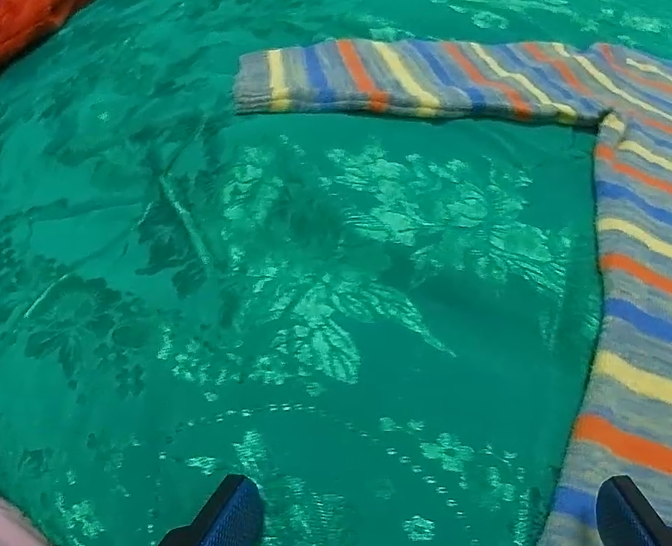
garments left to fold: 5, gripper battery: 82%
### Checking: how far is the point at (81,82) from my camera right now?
34.8cm

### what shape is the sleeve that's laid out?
It's a long, narrow strip that ends in a straight cuff.

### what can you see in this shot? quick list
A striped knit top, a shiny green patterned fabric, part of something orange-red in a top corner, a bit of something pale pink in a bottom corner, and two dark gripper tips.

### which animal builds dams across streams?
Beavers build dams across streams.

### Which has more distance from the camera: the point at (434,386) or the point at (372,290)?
the point at (372,290)

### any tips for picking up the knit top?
Pinch gently, don't snag the knit.

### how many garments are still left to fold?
There are 5 garments left to fold.

